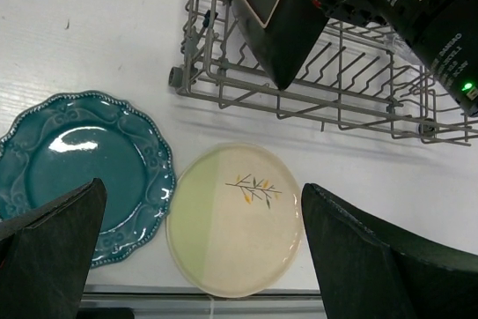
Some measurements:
The left/right displacement of the teal scalloped plate at 75,138 relative to the tool tip is 0.17m to the left.
The gap between the jaw tips and the cream round plate at 233,222 is about 0.34m.
